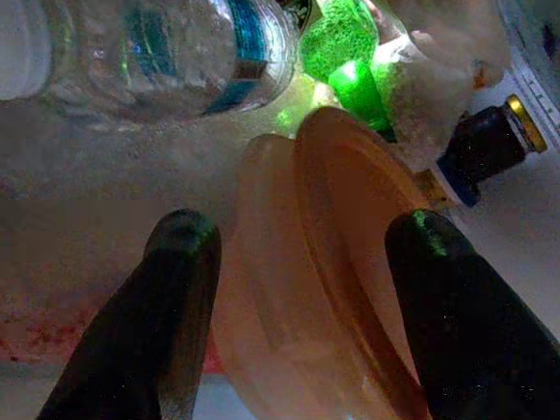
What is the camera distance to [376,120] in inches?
12.59

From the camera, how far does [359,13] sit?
0.319 meters

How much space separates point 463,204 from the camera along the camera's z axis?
41.4 centimetres

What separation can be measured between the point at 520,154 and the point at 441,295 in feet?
1.301

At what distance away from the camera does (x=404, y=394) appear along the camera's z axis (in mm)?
79

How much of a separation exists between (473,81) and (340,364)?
0.345m

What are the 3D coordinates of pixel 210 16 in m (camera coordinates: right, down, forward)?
(-0.025, -0.069, 0.139)

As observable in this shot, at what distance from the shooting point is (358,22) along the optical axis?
12.45 inches

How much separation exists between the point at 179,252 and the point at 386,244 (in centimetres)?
5.8

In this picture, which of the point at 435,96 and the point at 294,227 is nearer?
the point at 294,227

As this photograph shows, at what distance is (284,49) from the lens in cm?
18.6

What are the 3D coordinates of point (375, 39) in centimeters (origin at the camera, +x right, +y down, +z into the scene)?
(8.1, -14.5, 33.1)

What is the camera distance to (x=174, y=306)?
0.065m

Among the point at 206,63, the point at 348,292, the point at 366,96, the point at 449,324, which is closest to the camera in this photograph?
the point at 449,324

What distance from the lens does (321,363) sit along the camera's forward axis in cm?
8.8

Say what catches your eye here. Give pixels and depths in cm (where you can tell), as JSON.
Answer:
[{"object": "container", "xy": [321, 273], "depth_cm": 9.3}, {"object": "water bottle", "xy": [157, 41]}]

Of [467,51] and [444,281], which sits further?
[467,51]

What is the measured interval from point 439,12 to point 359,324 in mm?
293
